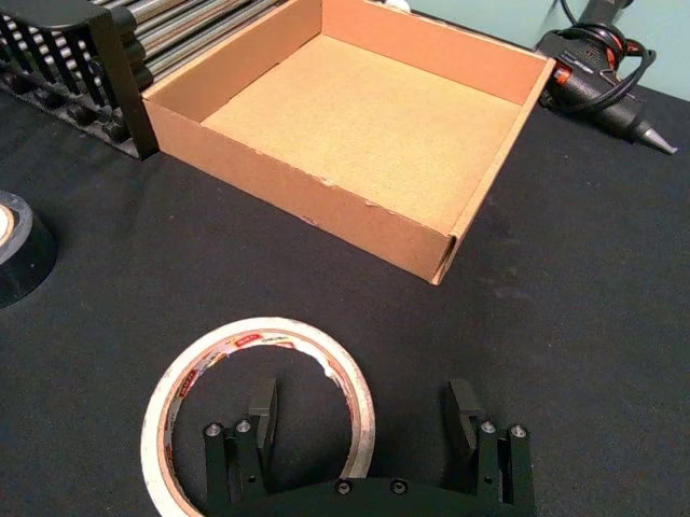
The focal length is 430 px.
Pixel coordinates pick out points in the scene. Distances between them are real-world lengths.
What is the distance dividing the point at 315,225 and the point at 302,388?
0.094 meters

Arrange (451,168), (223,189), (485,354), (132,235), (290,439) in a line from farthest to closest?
(451,168) → (223,189) → (132,235) → (485,354) → (290,439)

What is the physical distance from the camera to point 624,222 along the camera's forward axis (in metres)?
0.260

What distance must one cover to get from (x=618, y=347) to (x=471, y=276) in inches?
3.09

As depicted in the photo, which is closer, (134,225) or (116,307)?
(116,307)

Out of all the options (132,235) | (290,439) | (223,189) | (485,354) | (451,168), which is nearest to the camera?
(290,439)

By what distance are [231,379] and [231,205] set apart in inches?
4.19

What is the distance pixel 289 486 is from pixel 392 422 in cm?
4.9

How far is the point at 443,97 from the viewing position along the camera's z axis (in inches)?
12.85

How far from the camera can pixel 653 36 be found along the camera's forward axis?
34.1 cm

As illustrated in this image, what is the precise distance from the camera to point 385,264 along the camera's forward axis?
0.230 metres

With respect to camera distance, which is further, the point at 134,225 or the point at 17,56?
the point at 17,56

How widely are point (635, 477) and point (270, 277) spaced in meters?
0.185

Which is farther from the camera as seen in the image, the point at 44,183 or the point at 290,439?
the point at 44,183

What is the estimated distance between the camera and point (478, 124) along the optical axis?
30.8 cm

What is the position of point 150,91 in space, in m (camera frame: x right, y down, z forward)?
(-0.114, -0.101, 0.243)

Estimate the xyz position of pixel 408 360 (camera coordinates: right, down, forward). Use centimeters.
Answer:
(2.8, 4.5, 19.8)

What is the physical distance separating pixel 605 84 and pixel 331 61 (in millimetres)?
205

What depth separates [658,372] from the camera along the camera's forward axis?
0.202 metres

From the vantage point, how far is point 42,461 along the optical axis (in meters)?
0.165

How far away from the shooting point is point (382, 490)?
11.7cm

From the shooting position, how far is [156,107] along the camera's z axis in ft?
0.786

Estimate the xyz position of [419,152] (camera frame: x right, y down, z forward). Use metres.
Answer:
(0.049, -0.076, 0.285)
